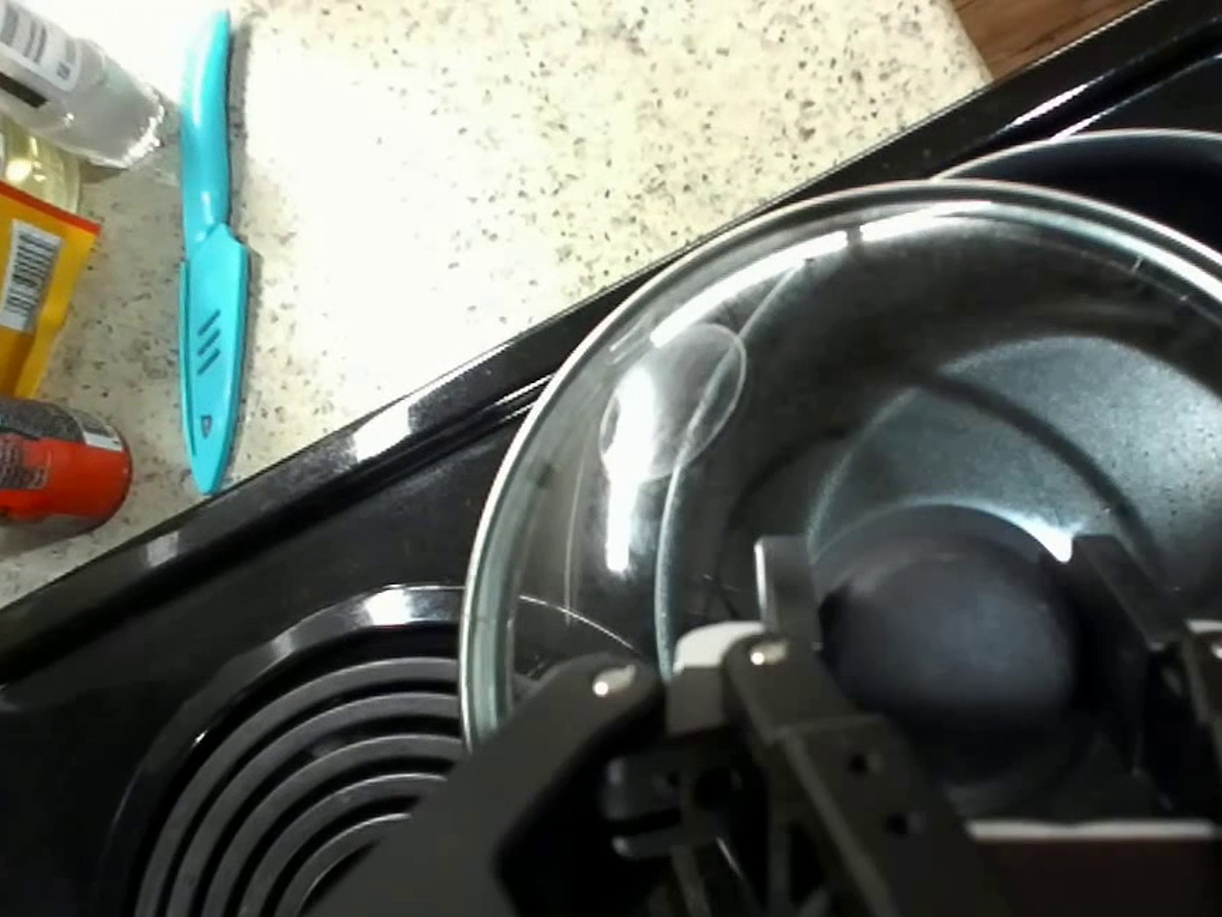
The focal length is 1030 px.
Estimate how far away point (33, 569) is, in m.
0.416
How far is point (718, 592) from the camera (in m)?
0.200
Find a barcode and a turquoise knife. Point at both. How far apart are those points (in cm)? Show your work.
Barcode: at (35, 248), depth ~ 40.8 cm
Turquoise knife: at (217, 265), depth ~ 40.9 cm
Offset across the image ~ 7.1 cm
Depth offset = 40.9 - 40.8 = 0.1 cm
Straight-line distance = sqrt(offset across the image**2 + depth offset**2) = sqrt(7.1**2 + 0.1**2) = 7.1 cm
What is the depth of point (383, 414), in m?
0.341
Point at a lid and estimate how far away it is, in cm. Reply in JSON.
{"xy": [949, 368], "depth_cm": 20.0}
